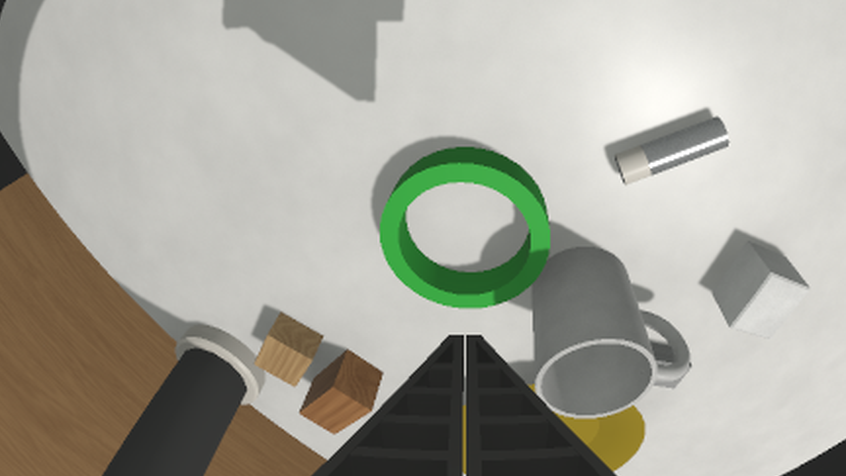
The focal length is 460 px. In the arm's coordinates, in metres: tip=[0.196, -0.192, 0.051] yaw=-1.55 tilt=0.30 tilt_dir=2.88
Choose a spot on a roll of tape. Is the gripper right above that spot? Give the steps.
Roll of tape: pixel (457, 281)
Going straight down, the gripper lands at: (485, 177)
Error right in the picture ≈ -0.017 m
Error up in the picture ≈ -0.079 m
Picture right, in the arm's axes = (cos(yaw), sin(yaw)) = (cos(-1.55), sin(-1.55)) = (0.021, -1.000)
Picture up, in the arm's axes = (-sin(yaw), cos(yaw)) = (1.000, 0.021)
Move = error right · picture right + error up · picture up = -0.017 · (0.021, -1.000) + (-0.079) · (1.000, 0.021) = (-0.079, 0.015) m
New position = tip + move = (0.196, -0.192) + (-0.079, 0.015) = (0.117, -0.177) m
Length of the move = √((-0.079)² + 0.015²) = 0.080 m
Lined up (within 0.02 m)? 0.080 ≥ 0.02, so no
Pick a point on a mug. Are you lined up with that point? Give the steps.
Mug: pixel (592, 314)
Going straight down, the gripper lands at: (485, 177)
Error right in the picture ≈ 0.059 m
Error up in the picture ≈ -0.056 m
Picture right, in the arm's axes = (cos(yaw), sin(yaw)) = (cos(-1.55), sin(-1.55)) = (0.021, -1.000)
Picture up, in the arm's axes = (-sin(yaw), cos(yaw)) = (1.000, 0.021)
Move = error right · picture right + error up · picture up = 0.059 · (0.021, -1.000) + (-0.056) · (1.000, 0.021) = (-0.055, -0.060) m
New position = tip + move = (0.196, -0.192) + (-0.055, -0.060) = (0.141, -0.252) m
Length of the move = √((-0.055)² + (-0.060)²) = 0.081 m
Lined up (within 0.02 m)? 0.081 ≥ 0.02, so no
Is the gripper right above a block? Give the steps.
Block: pixel (341, 392)
Going straight down, the gripper lands at: (485, 177)
Error right in the picture ≈ -0.100 m
Error up in the picture ≈ -0.170 m
Picture right, in the arm's axes = (cos(yaw), sin(yaw)) = (cos(-1.55), sin(-1.55)) = (0.021, -1.000)
Picture up, in the arm's axes = (-sin(yaw), cos(yaw)) = (1.000, 0.021)
Move = error right · picture right + error up · picture up = -0.100 · (0.021, -1.000) + (-0.170) · (1.000, 0.021) = (-0.172, 0.096) m
New position = tip + move = (0.196, -0.192) + (-0.172, 0.096) = (0.024, -0.096) m
Length of the move = √((-0.172)² + 0.096²) = 0.197 m
Lined up (within 0.02 m)? 0.197 ≥ 0.02, so no
